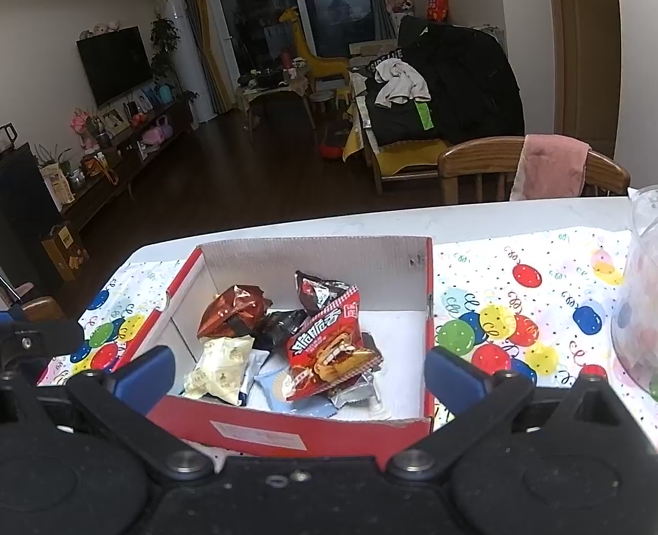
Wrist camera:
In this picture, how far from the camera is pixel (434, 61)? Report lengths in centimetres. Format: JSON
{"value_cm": 168.9}

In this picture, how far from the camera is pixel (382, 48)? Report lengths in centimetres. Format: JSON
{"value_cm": 396.7}

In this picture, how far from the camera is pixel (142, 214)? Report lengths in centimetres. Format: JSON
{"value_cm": 258.9}

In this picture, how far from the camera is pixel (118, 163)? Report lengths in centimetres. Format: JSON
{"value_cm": 282.3}

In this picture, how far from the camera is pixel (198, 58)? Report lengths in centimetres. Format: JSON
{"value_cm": 402.5}

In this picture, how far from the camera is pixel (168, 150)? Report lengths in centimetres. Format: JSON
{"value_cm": 377.2}

